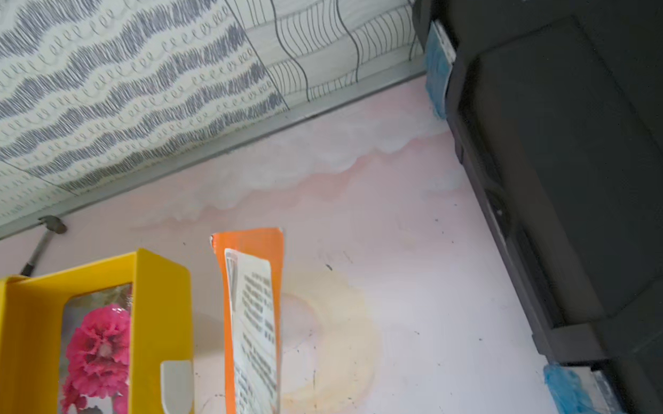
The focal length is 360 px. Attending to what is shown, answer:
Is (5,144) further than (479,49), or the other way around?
(5,144)

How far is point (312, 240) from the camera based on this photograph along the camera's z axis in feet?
1.414

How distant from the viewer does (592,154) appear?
21.5 centimetres

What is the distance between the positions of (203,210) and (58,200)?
0.321m

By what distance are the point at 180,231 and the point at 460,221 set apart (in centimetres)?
35.8

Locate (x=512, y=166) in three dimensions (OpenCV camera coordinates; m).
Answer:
(0.116, -0.023, 0.263)

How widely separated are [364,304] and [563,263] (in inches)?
7.85

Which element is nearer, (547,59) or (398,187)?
(547,59)

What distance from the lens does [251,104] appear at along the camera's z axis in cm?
49.4

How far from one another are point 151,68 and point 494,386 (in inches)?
18.50

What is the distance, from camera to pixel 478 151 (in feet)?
0.985

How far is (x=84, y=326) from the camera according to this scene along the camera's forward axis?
0.928ft

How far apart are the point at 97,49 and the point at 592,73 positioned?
42.5 centimetres

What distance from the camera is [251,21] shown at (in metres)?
0.390

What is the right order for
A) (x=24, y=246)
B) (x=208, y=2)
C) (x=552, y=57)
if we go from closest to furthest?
1. (x=552, y=57)
2. (x=208, y=2)
3. (x=24, y=246)

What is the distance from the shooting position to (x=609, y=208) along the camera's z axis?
0.673ft

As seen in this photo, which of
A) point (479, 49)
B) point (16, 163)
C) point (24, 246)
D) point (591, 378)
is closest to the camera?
point (591, 378)

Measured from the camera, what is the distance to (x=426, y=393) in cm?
34.8

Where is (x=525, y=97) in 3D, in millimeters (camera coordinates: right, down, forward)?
(112, -59, 243)

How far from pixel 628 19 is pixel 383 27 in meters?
0.251

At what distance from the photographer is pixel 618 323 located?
19.6 cm

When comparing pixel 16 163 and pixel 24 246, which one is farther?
pixel 24 246

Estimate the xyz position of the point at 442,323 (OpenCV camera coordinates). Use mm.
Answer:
(107, 109, 367)
